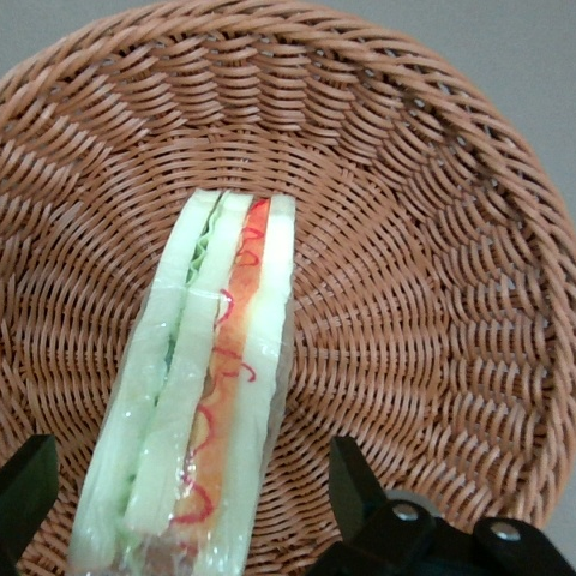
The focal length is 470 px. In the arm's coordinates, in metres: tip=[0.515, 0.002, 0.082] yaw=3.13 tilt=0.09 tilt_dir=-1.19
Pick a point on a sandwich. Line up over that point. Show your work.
Sandwich: at (204, 397)
Where the gripper would land: (196, 443)
Error right in the picture ≈ 0.005 m
Error up in the picture ≈ 0.023 m
Picture right, in the arm's axes = (cos(yaw), sin(yaw)) = (cos(3.13), sin(3.13)) = (-1.000, 0.012)
Picture up, in the arm's axes = (-sin(yaw), cos(yaw)) = (-0.012, -1.000)
Move = error right × picture right + error up × picture up = 0.005 × (-1.000, 0.012) + 0.023 × (-0.012, -1.000) = (-0.005, -0.023) m
New position = tip + move = (0.515, 0.002) + (-0.005, -0.023) = (0.510, -0.021) m
Distance to move = √((-0.005)² + (-0.023)²) = 0.024 m
Lined up already (within 0.02 m)? 0.024 ≥ 0.02, so no
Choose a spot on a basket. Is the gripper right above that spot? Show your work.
Basket: at (421, 180)
Where the gripper would land: (196, 443)
Error right in the picture ≈ 0.096 m
Error up in the picture ≈ 0.098 m
Picture right, in the arm's axes = (cos(yaw), sin(yaw)) = (cos(3.13), sin(3.13)) = (-1.000, 0.012)
Picture up, in the arm's axes = (-sin(yaw), cos(yaw)) = (-0.012, -1.000)
Move = error right × picture right + error up × picture up = 0.096 × (-1.000, 0.012) + 0.098 × (-0.012, -1.000) = (-0.097, -0.097) m
New position = tip + move = (0.515, 0.002) + (-0.097, -0.097) = (0.418, -0.095) m
Distance to move = √((-0.097)² + (-0.097)²) = 0.137 m
Lined up (within 0.02 m)? 0.137 ≥ 0.02, so no
